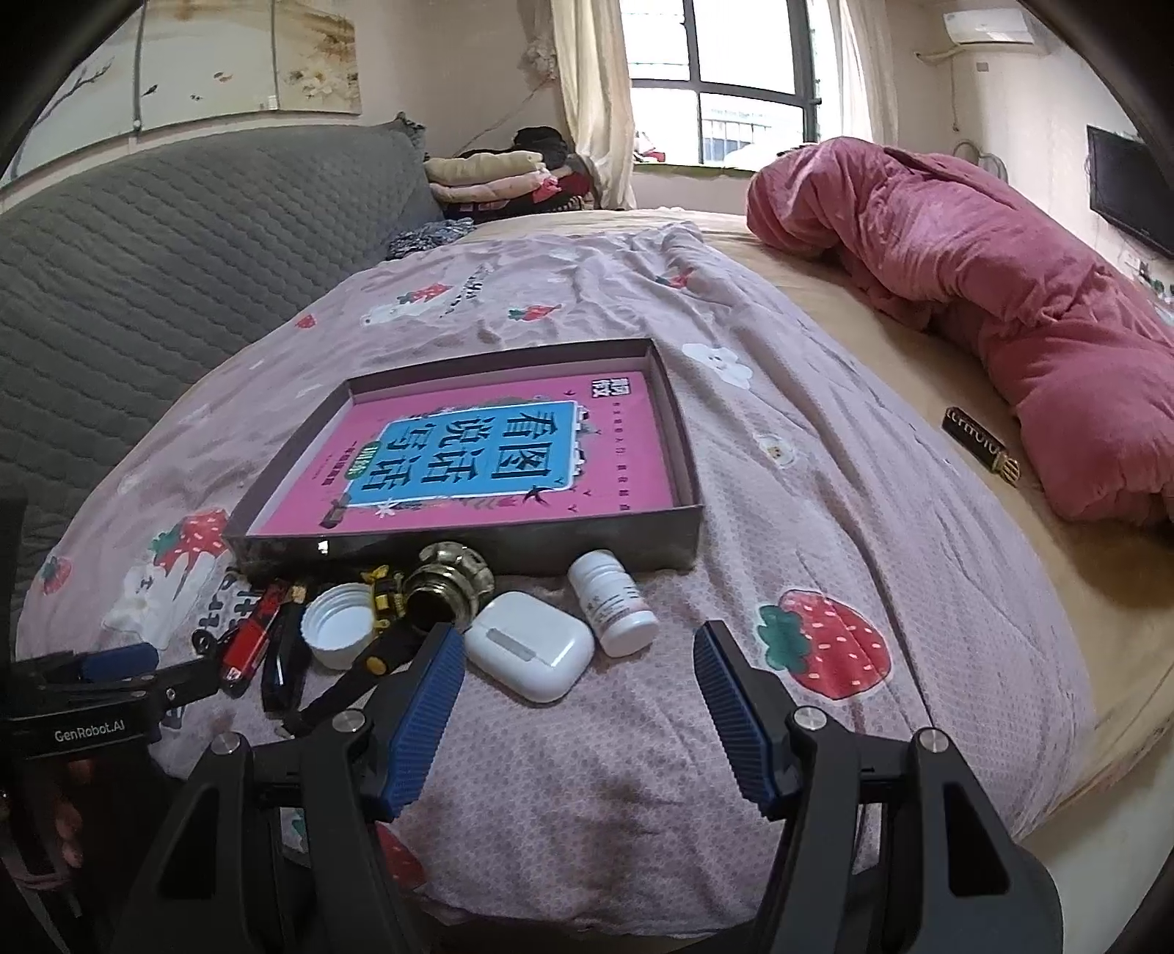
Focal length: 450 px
### If I'm facing the camera, should I look to my left or right of the red lighter to find the white bottle at 621,621?
Left

### If I poke the left side of the red lighter, as seen in the image, does it move closer to the white charger?
Yes

